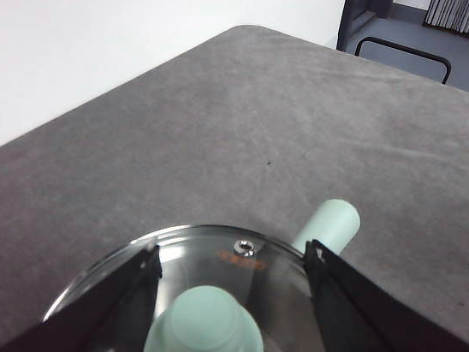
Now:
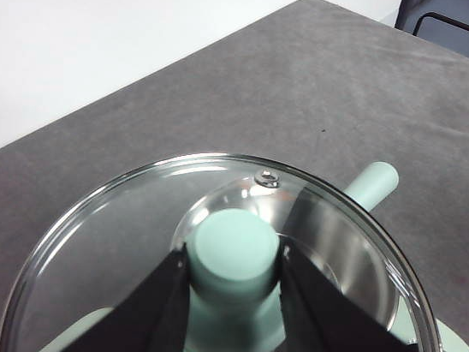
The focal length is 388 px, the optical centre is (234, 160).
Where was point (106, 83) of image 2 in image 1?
[4, 128]
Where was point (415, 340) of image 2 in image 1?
out of view
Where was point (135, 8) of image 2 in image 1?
[34, 37]
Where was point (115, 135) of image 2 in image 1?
[12, 191]
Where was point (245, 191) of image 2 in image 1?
hidden
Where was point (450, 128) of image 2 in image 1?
[406, 149]
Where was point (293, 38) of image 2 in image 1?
[230, 65]
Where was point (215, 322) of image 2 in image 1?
moved
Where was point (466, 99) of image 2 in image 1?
[418, 117]
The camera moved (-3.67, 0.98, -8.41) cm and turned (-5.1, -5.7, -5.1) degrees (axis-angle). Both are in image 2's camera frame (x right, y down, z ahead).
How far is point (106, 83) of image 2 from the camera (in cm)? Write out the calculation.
In image 1: (4, 128)
Lens distortion: small
With the camera's turn undone = (4, 128) rotated by (5.1, 5.7, 5.1) degrees = (56, 77)
Disparity in x = 56 - 106 = -50 px
Pixels from centre = 56 - 234 = -178 px
Depth = (focal length * move right - pixels from centre * move ahead) / disparity = (388 * (-3.67) - (-178) * (-8.41)) / (-50) = (-1423.96 - 1496.98) / (-50) = -2920.94 / (-50) = 58.4 cm
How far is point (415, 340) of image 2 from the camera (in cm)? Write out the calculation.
In image 1: out of view, so can't triangulate
Estimated depth ≈ 14.8 cm
